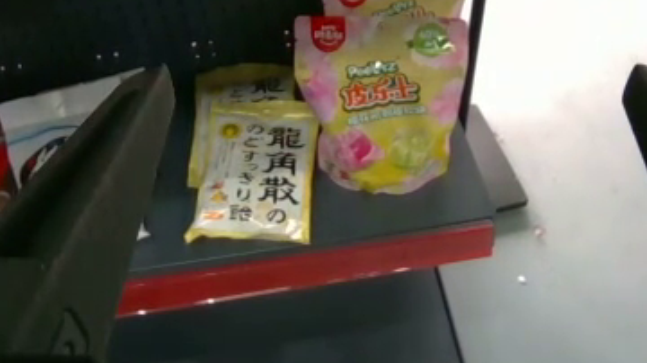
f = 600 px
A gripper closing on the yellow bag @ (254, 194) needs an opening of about 118 mm.
